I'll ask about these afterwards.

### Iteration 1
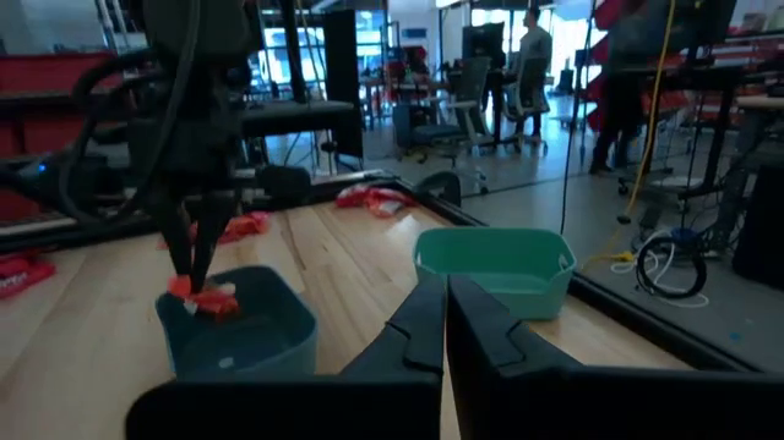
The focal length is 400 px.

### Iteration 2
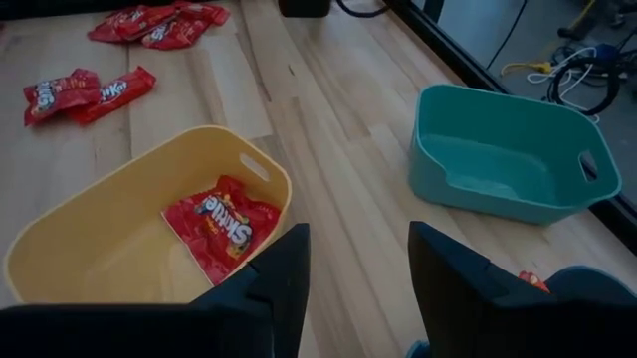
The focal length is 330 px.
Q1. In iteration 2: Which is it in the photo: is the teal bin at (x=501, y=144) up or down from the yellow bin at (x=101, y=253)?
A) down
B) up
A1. B)

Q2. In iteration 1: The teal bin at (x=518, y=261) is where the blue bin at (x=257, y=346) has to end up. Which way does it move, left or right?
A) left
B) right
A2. B)

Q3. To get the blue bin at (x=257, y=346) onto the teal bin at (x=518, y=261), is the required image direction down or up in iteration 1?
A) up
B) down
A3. A)

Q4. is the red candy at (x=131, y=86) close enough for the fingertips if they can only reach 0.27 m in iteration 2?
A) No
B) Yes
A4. A)

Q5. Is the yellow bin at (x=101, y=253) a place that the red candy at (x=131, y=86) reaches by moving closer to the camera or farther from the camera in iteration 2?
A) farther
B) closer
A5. B)

